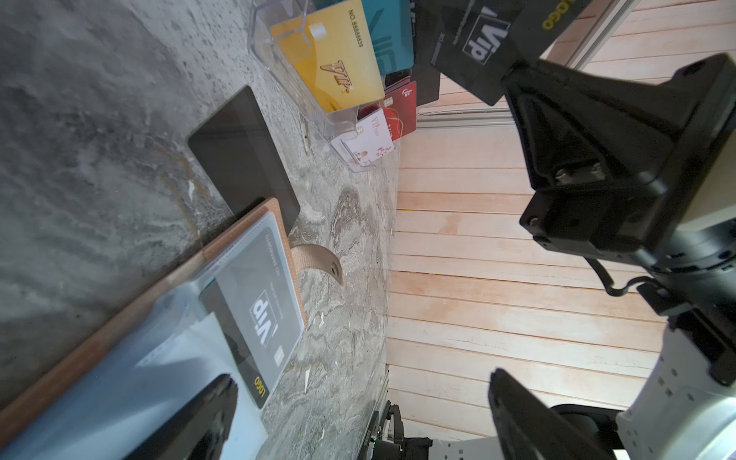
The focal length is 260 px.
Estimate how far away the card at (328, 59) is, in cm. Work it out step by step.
Actual span ≈ 5.2 cm
Edge pixels: (296, 69), (372, 46)
Apparent span = √((372 - 296)² + (69 - 46)²) = 79 px
Distance = focal length × actual span / apparent span = 260 × 5.2 / 79 = 17.1 cm
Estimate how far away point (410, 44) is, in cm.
18.1
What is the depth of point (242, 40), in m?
0.133
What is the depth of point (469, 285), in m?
0.787
